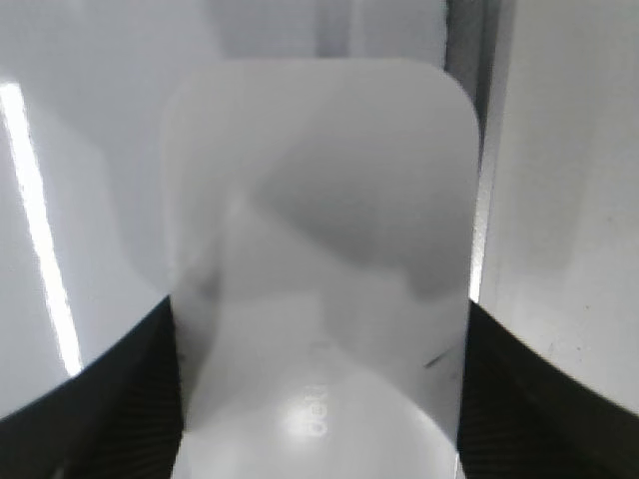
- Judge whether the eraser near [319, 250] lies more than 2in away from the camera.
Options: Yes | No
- Yes
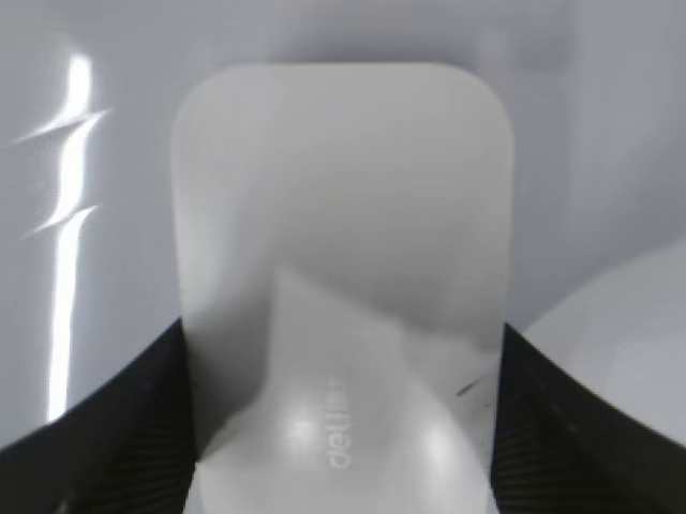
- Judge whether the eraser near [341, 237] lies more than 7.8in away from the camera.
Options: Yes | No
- No
